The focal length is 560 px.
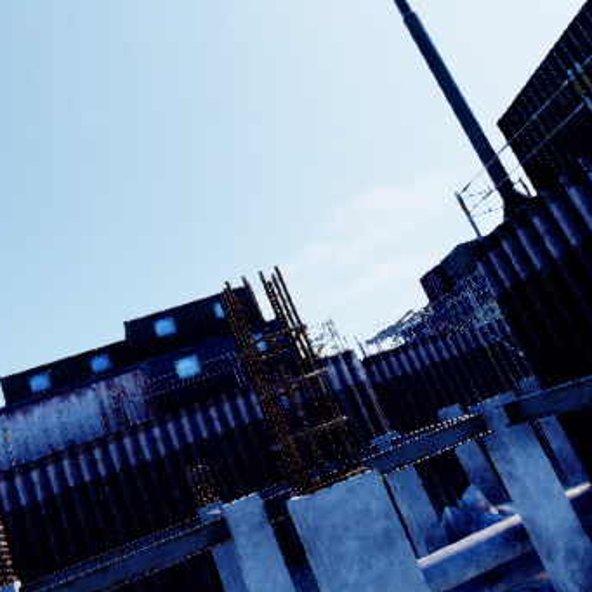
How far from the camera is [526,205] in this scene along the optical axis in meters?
11.5

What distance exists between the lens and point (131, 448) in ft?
57.0

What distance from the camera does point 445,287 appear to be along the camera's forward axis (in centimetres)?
3719

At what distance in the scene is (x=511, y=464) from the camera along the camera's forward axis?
10018 millimetres

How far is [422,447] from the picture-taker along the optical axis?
32.5ft

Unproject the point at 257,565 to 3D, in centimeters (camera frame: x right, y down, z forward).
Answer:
(-61, 415, 824)

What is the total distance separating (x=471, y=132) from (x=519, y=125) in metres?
1.10

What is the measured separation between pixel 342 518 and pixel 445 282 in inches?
1365

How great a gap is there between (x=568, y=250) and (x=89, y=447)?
14385 millimetres

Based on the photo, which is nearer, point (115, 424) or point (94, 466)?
point (94, 466)

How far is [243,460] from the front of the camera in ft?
59.4

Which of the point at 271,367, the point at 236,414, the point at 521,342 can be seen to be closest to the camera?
the point at 521,342

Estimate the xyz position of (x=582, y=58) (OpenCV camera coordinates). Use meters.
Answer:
(5.26, -4.39, 11.42)

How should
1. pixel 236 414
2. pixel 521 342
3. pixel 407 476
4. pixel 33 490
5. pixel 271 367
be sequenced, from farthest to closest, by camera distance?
1. pixel 271 367
2. pixel 236 414
3. pixel 33 490
4. pixel 407 476
5. pixel 521 342

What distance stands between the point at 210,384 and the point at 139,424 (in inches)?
162

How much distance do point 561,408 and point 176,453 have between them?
12.3m

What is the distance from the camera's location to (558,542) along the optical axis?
9557 millimetres

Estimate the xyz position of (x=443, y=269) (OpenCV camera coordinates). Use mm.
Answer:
(9352, -1523, 37681)

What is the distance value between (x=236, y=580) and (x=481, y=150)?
11333 millimetres

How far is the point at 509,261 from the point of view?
12.5m

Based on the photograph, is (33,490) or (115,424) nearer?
(33,490)

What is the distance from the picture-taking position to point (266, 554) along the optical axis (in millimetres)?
8325

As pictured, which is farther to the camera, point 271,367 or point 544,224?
point 271,367
